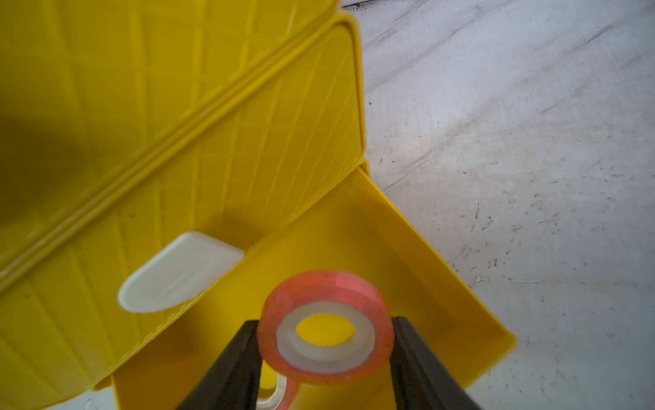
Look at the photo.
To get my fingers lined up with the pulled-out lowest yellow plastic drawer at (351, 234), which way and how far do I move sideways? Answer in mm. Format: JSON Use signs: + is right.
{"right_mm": 22}

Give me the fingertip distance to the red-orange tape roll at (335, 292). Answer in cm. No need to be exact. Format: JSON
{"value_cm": 3}

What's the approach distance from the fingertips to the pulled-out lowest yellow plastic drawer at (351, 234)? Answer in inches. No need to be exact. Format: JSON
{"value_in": 4}

